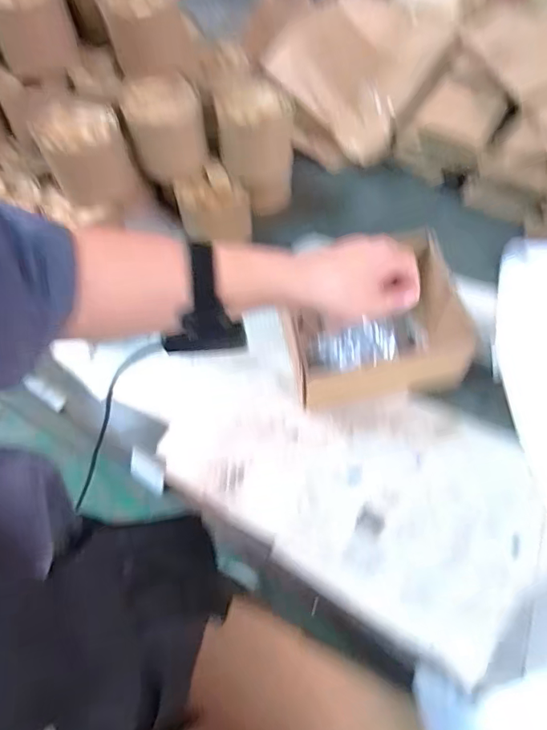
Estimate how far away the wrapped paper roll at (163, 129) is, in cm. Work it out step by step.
Endpoints: (163, 77), (163, 185)
Actual size ≈ 13.2 cm
Apparent size = 185 − 77 = 108 px
Focal length ≈ 500 px
Distance from the camera = focal length × actual size / apparent size = 500 × 13.2 / 108 = 61.1 cm
